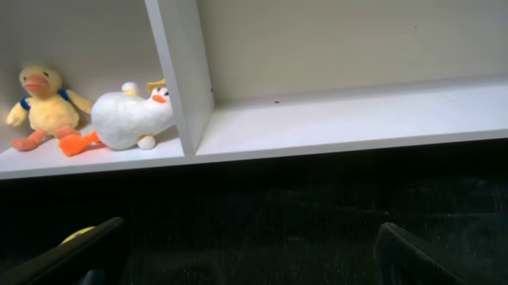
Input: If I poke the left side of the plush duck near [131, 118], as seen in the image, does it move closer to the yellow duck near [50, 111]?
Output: no
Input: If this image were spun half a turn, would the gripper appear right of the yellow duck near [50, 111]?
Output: no
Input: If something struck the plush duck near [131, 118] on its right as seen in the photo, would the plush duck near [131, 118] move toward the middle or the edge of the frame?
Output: the edge
